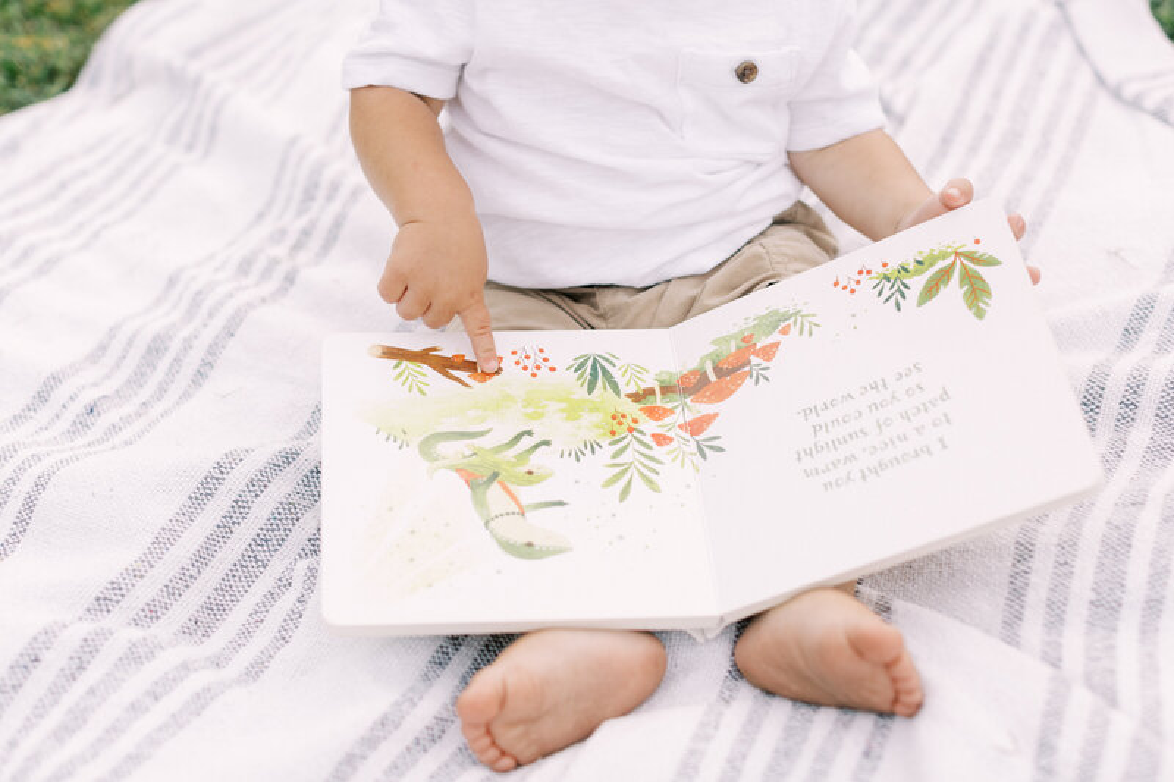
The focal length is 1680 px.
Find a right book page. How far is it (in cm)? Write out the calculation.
Location: (878, 410)
Edge pixels: (705, 512), (1039, 316)
Apparent size = √((1039 - 705)² + (512 - 316)²) = 387 px
Actual size ≈ 19.7 cm
Depth = focal length × actual size / apparent size = 1680 × 19.7 / 387 = 85.5 cm
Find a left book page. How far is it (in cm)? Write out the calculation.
Location: (505, 486)
Edge pixels: (323, 459), (699, 515)
Apparent size = √((699 - 323)² + (515 - 459)²) = 380 px
Actual size ≈ 19.7 cm
Depth = focal length × actual size / apparent size = 1680 × 19.7 / 380 = 87.1 cm
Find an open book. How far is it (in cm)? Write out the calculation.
Location: (699, 448)
Edge pixels: (323, 524), (1063, 377)
Apparent size = √((1063 - 323)² + (524 - 377)²) = 754 px
Actual size ≈ 38.7 cm
Depth = focal length × actual size / apparent size = 1680 × 38.7 / 754 = 86.2 cm
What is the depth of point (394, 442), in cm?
89.7
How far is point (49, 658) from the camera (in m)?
0.855
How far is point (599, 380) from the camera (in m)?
0.942
